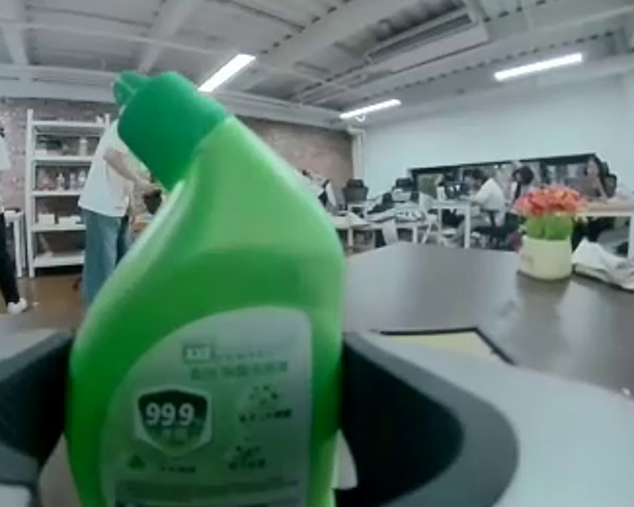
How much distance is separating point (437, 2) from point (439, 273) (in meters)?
3.647

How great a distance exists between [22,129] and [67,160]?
971 mm

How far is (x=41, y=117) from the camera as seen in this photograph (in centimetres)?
241.3

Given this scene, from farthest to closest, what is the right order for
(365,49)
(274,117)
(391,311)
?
(274,117)
(365,49)
(391,311)

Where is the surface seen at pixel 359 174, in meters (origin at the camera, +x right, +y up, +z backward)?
(0.913, 1.561, -6.059)

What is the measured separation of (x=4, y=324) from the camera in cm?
27.8

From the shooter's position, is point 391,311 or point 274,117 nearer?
point 391,311

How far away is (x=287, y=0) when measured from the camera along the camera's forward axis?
241.0 cm

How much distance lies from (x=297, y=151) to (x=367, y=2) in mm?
2788

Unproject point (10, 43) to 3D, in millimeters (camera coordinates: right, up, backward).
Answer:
(-2897, 2022, -1341)

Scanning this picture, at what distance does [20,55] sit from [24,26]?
35.06 inches

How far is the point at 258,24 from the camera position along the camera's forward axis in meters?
2.753

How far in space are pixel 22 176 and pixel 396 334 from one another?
432.1cm

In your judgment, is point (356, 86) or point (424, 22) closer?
point (424, 22)

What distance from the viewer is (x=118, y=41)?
2.403 metres

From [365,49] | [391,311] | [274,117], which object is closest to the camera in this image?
[391,311]

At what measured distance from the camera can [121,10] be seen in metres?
1.897

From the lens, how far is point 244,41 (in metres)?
3.122

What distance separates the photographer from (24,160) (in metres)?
2.346

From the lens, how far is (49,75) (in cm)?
213.2

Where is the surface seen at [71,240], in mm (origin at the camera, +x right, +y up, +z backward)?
(-3073, 22, -2901)

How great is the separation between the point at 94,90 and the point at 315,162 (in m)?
3.851
